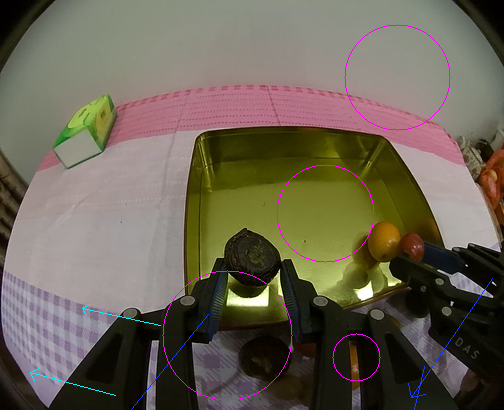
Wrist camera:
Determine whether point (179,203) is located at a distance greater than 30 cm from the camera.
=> No.
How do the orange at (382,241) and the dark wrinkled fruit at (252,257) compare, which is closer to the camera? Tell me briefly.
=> It's the dark wrinkled fruit.
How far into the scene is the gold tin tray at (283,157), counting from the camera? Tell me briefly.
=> Its depth is about 22.8 cm.
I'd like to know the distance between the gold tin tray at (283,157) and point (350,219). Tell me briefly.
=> I'd say 10.8 cm.
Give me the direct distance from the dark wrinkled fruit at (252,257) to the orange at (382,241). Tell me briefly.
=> It's about 12.5 cm.
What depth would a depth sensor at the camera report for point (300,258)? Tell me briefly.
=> The camera is 17.0 cm from point (300,258).
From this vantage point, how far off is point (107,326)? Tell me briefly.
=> Roughly 12.4 cm from the viewpoint.
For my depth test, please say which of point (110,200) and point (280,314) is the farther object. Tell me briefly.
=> point (110,200)
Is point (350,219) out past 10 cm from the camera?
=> Yes.
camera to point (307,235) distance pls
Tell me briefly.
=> Close to 18.1 cm.
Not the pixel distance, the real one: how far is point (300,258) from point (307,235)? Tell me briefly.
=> 2.5 cm
